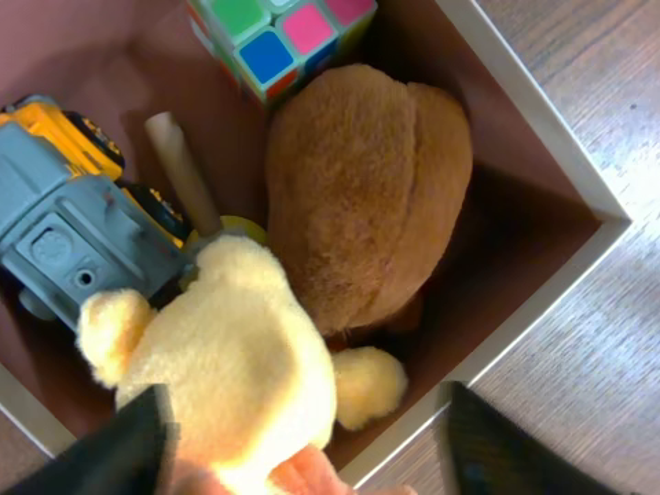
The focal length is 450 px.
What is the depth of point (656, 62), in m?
0.247
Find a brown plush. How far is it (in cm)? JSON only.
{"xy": [370, 153], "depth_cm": 14.9}
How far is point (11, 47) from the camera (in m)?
0.157
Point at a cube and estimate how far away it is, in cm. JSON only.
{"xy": [303, 25], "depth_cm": 16.8}
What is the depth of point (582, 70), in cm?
24.3
